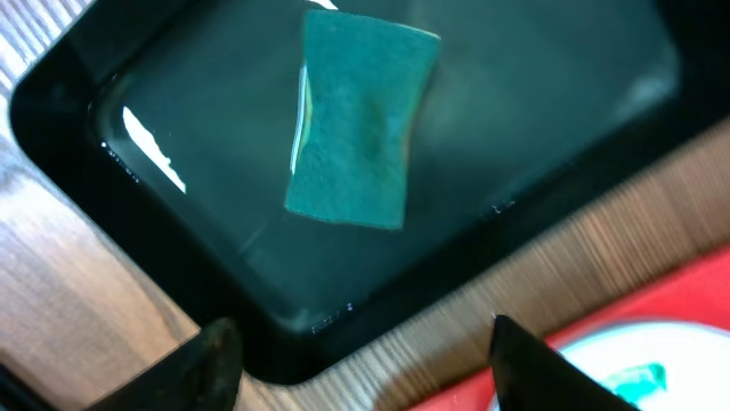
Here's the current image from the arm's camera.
Can you tell me the distance from the gripper's fingers to the green sponge at <371, 56>?
around 11.1cm
